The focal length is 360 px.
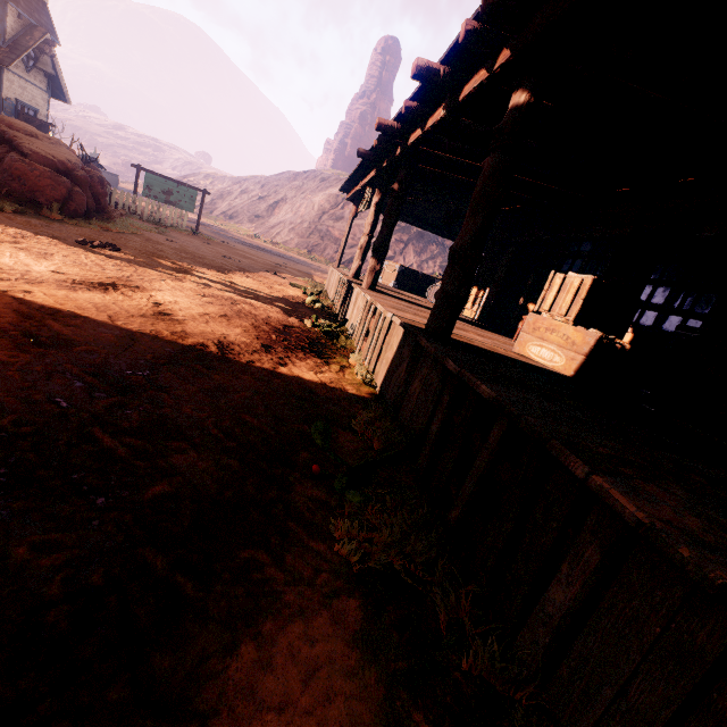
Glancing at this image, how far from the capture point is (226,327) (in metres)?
5.16

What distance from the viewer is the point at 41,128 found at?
2145 cm

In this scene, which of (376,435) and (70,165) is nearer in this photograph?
(376,435)

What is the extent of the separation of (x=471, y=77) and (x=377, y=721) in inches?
196

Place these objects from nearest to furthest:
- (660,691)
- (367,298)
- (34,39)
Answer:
(660,691), (367,298), (34,39)

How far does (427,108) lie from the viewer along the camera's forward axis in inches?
196

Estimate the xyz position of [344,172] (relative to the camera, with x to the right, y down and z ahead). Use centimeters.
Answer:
(-348, -3558, 6756)

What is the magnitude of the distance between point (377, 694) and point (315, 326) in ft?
18.0

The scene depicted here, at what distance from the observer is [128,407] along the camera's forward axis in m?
2.56

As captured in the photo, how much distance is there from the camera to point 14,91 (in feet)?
67.3

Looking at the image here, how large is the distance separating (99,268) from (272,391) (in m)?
4.60

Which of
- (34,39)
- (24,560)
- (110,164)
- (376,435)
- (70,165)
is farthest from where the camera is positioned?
(110,164)

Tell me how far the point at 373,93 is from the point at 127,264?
273 feet

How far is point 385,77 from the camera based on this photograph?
7156cm

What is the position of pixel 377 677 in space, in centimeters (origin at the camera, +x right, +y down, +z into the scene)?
(5, 121, 140)

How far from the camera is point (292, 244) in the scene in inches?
1740

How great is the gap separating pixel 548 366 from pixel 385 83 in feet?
287

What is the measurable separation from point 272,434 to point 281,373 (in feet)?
4.75

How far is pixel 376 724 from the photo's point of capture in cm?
124

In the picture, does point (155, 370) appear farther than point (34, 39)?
No

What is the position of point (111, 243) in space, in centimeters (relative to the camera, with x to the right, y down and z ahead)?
(-579, -276, 837)

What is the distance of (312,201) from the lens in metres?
50.4

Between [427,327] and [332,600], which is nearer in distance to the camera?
[332,600]
